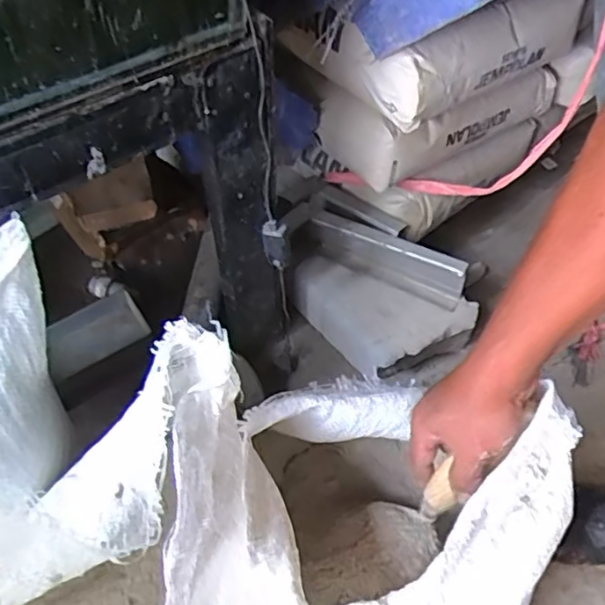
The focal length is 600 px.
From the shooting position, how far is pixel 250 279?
86.3cm

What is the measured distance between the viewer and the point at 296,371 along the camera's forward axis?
3.340 ft

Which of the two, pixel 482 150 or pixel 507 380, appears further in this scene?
pixel 482 150

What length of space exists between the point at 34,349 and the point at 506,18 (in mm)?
701

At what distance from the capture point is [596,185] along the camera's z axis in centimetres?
35.8

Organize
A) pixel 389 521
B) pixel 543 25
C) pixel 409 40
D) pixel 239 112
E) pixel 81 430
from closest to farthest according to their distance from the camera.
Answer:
pixel 389 521
pixel 239 112
pixel 409 40
pixel 543 25
pixel 81 430

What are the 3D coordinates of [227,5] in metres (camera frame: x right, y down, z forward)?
(-0.070, -0.278, 0.564)

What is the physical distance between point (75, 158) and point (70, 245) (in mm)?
439

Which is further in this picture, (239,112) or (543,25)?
(543,25)

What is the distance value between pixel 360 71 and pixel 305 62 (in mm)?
141

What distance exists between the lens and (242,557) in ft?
1.402

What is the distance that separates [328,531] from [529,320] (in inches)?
11.30

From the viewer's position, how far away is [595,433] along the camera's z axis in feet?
2.969

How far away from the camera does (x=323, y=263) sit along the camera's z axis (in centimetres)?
101.1

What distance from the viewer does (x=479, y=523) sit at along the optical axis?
41.5cm

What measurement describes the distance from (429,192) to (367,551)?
2.044 ft

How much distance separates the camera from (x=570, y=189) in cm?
37.5

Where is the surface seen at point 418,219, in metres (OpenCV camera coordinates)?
(0.189, -0.135, 0.980)

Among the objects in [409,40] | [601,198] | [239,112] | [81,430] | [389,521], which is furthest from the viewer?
[81,430]

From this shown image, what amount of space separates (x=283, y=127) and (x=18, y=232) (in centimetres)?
60.1

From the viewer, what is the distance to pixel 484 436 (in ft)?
1.469

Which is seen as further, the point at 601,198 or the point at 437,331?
the point at 437,331

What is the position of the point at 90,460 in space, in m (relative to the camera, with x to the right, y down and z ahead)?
(-0.190, 0.141, 0.538)
